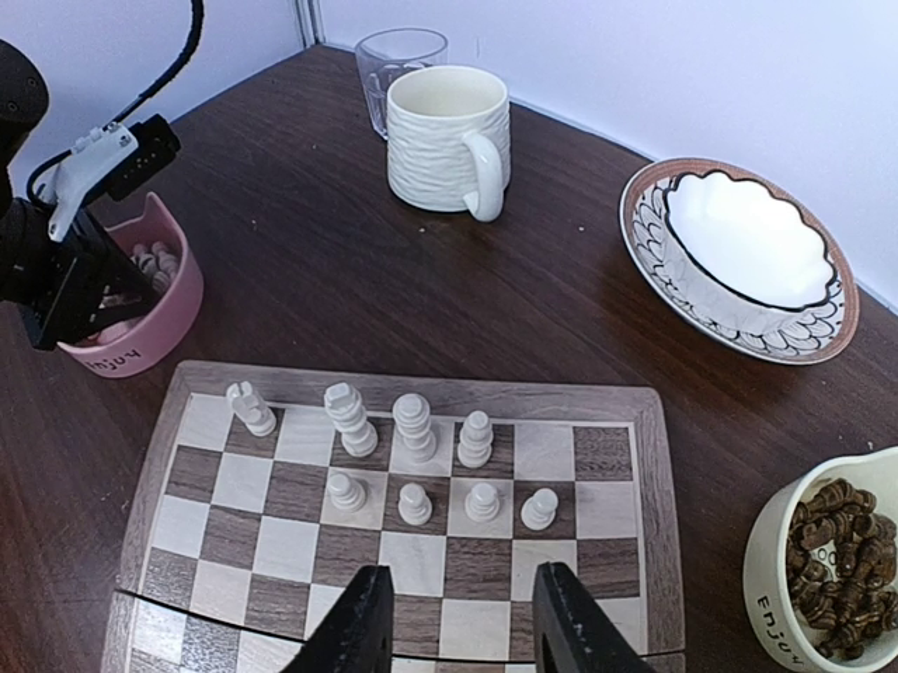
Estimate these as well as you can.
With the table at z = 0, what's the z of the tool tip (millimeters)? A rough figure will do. 143 millimetres
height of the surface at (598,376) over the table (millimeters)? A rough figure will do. 0 millimetres
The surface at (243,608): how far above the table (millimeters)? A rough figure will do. 25 millimetres
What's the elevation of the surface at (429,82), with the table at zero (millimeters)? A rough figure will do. 77 millimetres
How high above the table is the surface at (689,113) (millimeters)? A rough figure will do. 54 millimetres
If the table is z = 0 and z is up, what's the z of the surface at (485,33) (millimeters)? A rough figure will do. 60 millimetres
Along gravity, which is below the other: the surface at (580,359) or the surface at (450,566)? The surface at (580,359)
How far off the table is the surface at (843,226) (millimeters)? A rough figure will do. 31 millimetres
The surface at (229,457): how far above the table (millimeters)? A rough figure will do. 25 millimetres
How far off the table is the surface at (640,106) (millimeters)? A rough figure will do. 39 millimetres
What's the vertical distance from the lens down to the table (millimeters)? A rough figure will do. 250 millimetres
